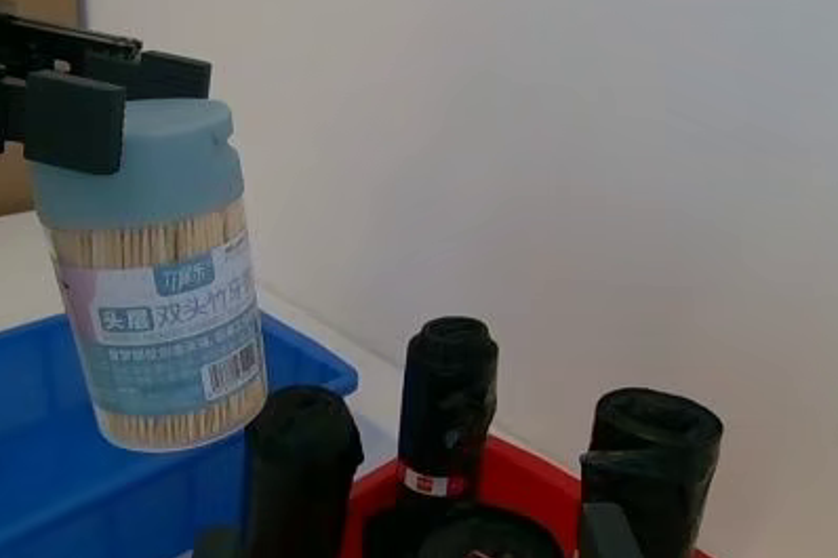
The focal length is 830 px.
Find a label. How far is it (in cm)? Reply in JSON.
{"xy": [169, 333], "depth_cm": 19.9}
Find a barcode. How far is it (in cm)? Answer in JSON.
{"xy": [230, 373], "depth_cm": 21.4}
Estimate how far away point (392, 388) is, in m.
0.630
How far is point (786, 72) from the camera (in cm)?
39.3
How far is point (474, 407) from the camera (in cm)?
36.2
